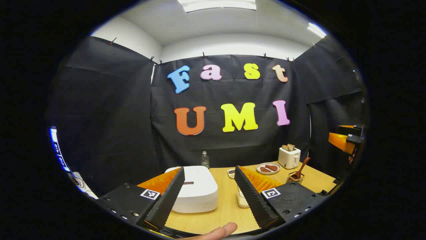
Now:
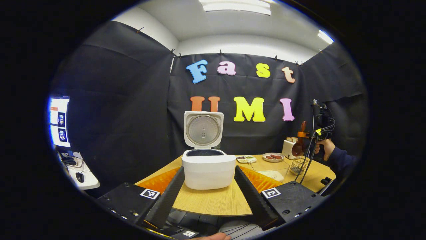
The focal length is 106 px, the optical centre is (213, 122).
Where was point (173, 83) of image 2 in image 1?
[155, 95]
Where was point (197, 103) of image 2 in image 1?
[181, 115]
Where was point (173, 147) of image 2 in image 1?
[163, 163]
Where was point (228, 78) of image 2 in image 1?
[213, 84]
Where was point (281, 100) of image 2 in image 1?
[274, 102]
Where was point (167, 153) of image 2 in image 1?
[158, 169]
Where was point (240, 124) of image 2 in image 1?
[230, 135]
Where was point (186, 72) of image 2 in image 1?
[167, 81]
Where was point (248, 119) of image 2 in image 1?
[239, 128]
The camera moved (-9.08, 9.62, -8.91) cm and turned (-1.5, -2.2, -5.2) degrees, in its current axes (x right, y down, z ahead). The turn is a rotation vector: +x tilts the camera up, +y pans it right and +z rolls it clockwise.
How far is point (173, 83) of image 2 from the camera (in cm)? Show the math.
Match in image 1: (155, 95)
Lens distortion: too large to triangulate
Depth: about 110.8 cm
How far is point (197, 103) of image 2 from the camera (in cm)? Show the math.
Match in image 1: (181, 115)
Lens distortion: small
Corrected for the turn = (181, 115) rotated by (1.5, 2.2, 5.2) degrees = (186, 110)
Disparity in x = 186 - 197 = -11 px
Pixels from centre = 186 - 213 = -27 px
Depth = (focal length * move right - pixels from centre * move ahead) / disparity = (106 * (-9.08) - (-27) * (-8.91)) / (-11) = (-962.48 - 240.57) / (-11) = -1203.05 / (-11) = 109.4 cm
